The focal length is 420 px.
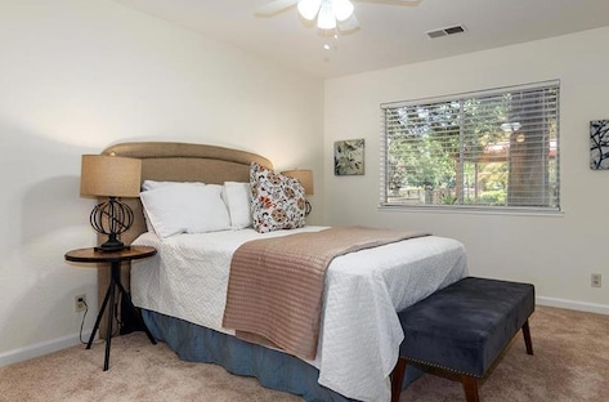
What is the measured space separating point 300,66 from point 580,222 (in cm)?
314

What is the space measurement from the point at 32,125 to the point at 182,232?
1.13 meters

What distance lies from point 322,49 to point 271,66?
0.66 m

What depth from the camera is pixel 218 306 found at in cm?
242

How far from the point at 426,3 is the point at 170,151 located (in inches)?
89.2

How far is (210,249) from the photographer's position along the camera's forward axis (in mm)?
2527

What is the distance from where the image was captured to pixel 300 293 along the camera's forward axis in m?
1.96

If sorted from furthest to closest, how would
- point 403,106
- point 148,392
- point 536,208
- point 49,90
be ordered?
point 403,106 → point 536,208 → point 49,90 → point 148,392

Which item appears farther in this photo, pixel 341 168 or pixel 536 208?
pixel 341 168

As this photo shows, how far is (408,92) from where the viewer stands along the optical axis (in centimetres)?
438

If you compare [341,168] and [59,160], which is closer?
[59,160]

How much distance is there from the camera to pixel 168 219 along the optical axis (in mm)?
2954

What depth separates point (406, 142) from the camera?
4.49 m

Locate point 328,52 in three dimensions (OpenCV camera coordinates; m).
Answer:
(0.25, -1.48, 4.07)

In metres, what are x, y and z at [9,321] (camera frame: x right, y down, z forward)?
(-1.77, 0.72, 2.70)

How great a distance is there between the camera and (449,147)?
416cm

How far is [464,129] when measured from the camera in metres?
4.04

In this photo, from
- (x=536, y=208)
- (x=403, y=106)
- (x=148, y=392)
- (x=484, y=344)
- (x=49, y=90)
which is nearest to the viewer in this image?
(x=484, y=344)

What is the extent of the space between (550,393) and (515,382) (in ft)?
0.58

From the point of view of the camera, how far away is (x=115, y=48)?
315 centimetres

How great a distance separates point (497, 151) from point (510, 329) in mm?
2314

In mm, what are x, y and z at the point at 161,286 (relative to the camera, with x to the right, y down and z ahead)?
(-928, 559, 2837)

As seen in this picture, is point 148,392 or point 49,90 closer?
point 148,392
